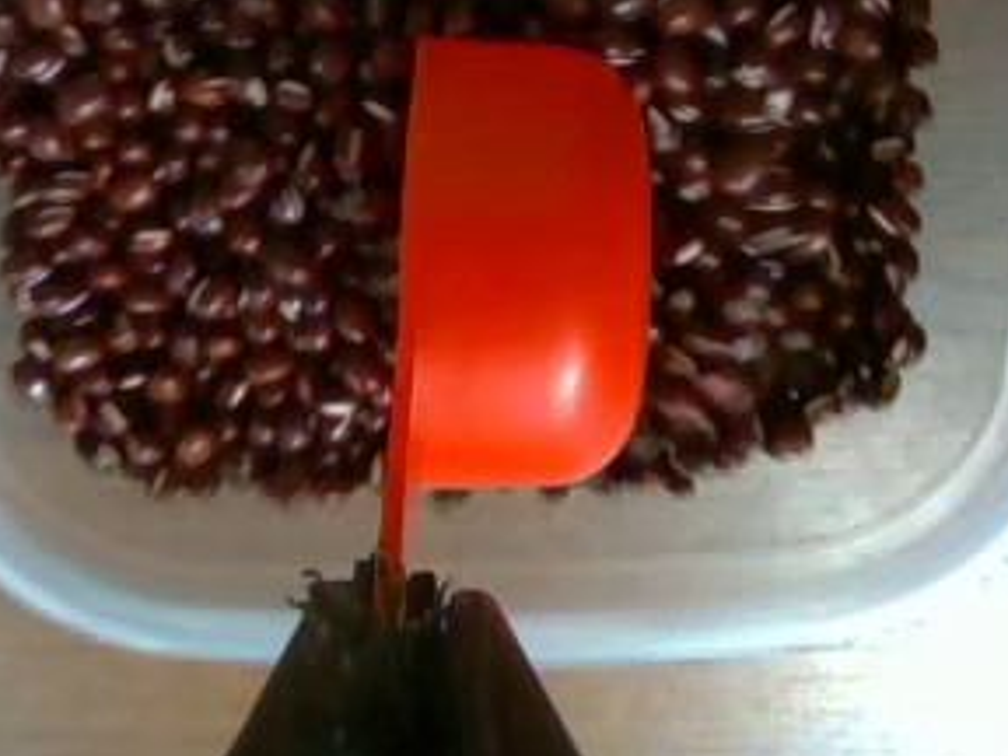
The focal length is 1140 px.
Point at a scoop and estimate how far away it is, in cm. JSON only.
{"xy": [523, 320], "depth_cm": 12.0}
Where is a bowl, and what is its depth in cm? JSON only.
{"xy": [750, 568], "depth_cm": 16.0}
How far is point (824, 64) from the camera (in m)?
0.156
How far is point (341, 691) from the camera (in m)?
0.073
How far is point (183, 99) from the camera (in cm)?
16.2
